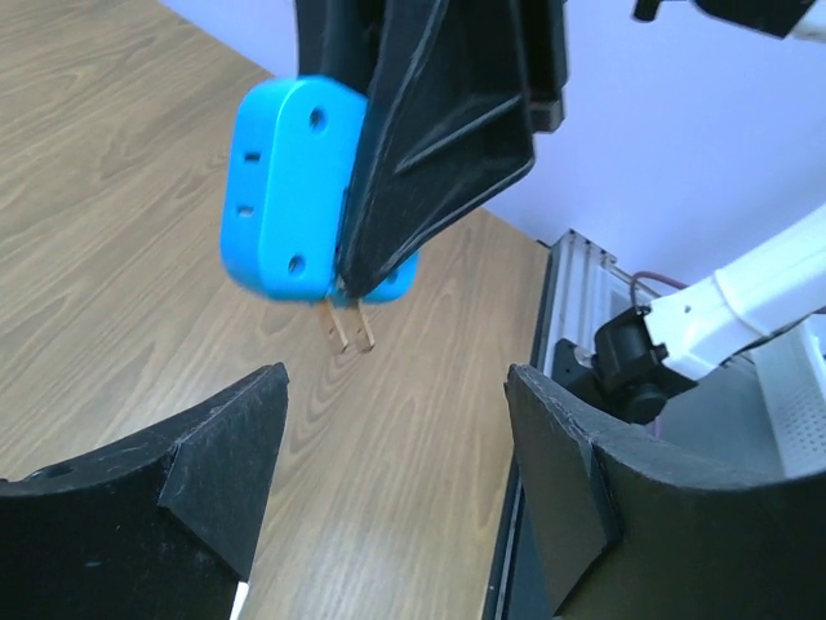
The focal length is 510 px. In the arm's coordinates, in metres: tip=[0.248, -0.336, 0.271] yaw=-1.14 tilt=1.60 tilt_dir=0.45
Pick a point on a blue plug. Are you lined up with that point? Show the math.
Blue plug: pixel (297, 125)
Going straight down, the gripper lands at: (244, 580)
Offset right in the picture: about -0.047 m (as if seen from straight overhead; perspective puts the point's pixel right of the landing spot)
Offset up in the picture: about 0.023 m
Picture right, in the arm's axes = (cos(yaw), sin(yaw)) = (cos(-1.14), sin(-1.14)) = (0.418, -0.909)
Picture up, in the arm's axes = (-sin(yaw), cos(yaw)) = (0.909, 0.418)
Move = offset right * picture right + offset up * picture up = -0.047 * (0.418, -0.909) + 0.023 * (0.909, 0.418) = (0.001, 0.052) m
Target = tip + move = (0.248, -0.336) + (0.001, 0.052) = (0.249, -0.284) m
Length of the move = sqrt(0.001^2 + 0.052^2) = 0.052 m
Lined up (within 0.02 m)? 0.052 >= 0.02, so no
